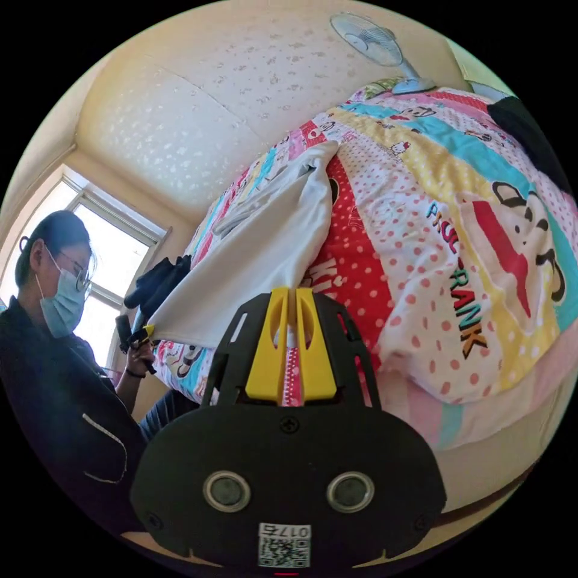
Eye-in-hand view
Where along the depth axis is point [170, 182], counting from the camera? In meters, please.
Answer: around 1.206 m
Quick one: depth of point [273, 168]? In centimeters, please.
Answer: around 68.7 cm
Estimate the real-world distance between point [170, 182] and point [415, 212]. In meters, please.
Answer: around 1.967 m
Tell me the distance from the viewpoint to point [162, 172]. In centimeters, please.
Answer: around 109.6 cm
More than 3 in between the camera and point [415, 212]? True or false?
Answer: true
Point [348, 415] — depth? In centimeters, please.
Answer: around 4.5 cm
